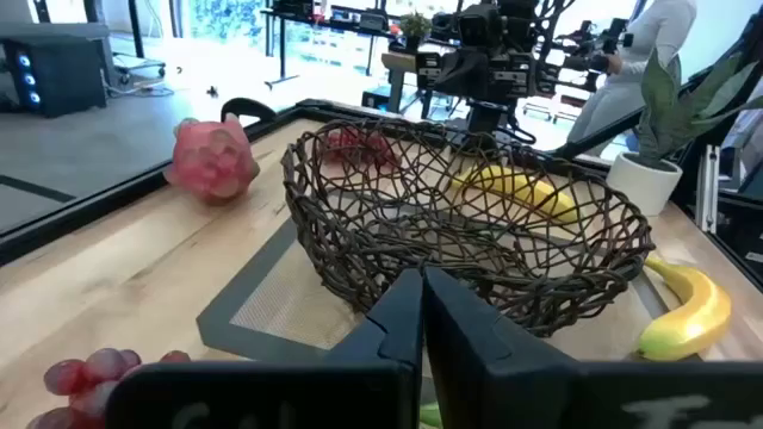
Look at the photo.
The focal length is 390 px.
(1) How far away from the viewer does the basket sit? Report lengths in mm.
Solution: 499mm
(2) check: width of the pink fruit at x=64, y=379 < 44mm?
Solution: yes
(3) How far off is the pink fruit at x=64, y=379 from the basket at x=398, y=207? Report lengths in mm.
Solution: 365mm
